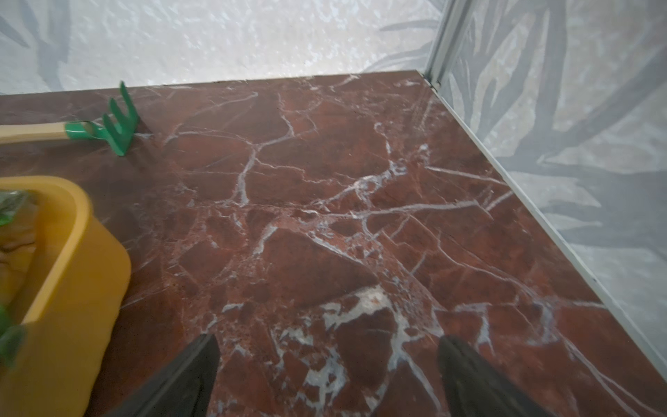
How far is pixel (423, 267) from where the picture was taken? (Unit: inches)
7.6in
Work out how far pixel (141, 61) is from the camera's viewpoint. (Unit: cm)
34.6cm
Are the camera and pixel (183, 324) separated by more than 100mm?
yes
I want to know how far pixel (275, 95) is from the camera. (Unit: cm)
33.4cm
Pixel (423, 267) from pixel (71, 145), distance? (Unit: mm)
392mm
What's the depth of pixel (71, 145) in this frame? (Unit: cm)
26.4cm
